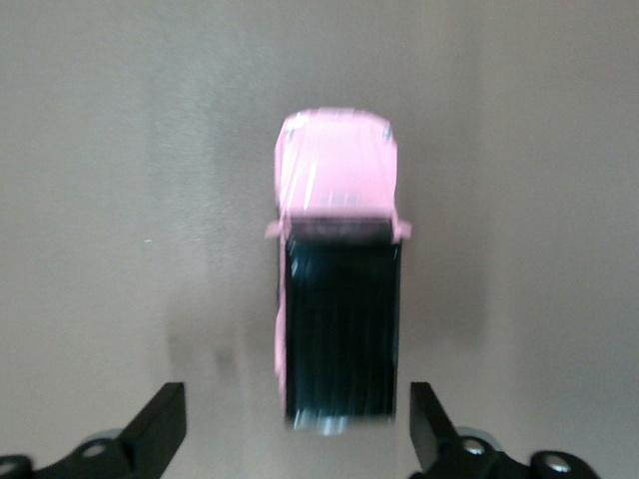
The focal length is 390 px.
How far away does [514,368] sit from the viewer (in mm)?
201

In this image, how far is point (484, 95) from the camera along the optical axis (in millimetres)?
184

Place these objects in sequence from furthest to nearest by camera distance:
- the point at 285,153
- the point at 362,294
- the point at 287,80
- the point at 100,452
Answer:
1. the point at 287,80
2. the point at 285,153
3. the point at 362,294
4. the point at 100,452

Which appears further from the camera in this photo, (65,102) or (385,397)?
(65,102)

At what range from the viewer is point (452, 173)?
7.37 inches

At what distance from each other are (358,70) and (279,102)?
4.0 cm

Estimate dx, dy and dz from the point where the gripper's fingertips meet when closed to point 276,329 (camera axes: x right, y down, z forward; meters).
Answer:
(-0.012, -0.020, 0.025)

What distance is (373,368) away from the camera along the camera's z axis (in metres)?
0.13

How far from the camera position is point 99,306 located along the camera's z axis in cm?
18.2

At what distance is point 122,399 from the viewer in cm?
18.7

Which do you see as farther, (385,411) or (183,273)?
(183,273)

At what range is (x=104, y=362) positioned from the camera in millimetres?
185

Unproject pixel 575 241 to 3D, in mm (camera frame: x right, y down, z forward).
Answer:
(129, -1, 196)

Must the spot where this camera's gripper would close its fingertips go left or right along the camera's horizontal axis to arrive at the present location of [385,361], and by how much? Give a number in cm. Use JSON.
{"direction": "right", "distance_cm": 3.2}

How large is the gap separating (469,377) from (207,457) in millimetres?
140

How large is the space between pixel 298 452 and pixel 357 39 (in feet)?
0.67

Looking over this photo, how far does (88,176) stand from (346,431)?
0.18 metres

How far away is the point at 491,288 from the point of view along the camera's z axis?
0.640ft

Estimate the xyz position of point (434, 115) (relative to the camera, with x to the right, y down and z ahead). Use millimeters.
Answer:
(53, -61, 183)

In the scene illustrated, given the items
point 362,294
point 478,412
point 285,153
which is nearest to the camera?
point 362,294

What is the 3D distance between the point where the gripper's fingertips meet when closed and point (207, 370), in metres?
0.05

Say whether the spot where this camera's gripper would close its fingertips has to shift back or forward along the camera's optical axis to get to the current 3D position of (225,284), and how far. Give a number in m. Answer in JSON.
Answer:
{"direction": "forward", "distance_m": 0.021}

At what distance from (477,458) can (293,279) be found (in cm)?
7.3

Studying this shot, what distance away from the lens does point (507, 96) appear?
0.18 meters

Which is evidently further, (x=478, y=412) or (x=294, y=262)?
(x=478, y=412)

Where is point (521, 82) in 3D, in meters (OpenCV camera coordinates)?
(0.096, -0.078, 0.185)

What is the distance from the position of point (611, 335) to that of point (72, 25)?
11.86 inches
